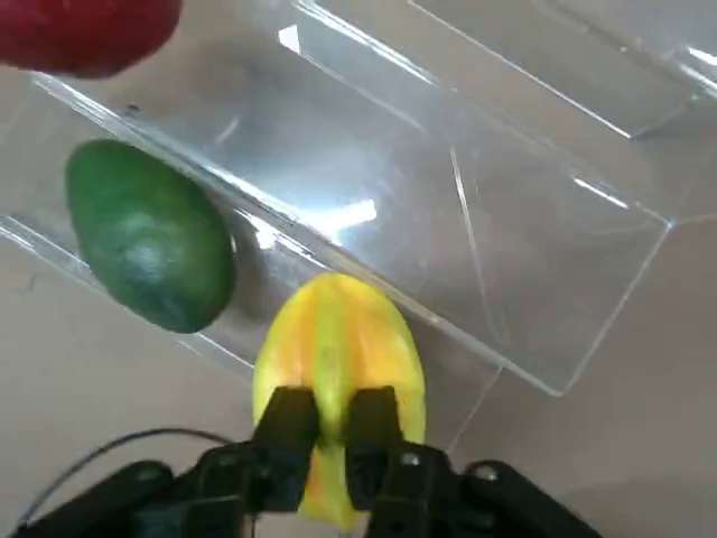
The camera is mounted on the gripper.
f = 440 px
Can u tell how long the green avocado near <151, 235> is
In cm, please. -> 8.2 centimetres
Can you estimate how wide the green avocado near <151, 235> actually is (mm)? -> 57 millimetres
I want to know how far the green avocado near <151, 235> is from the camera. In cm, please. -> 16.7 centimetres
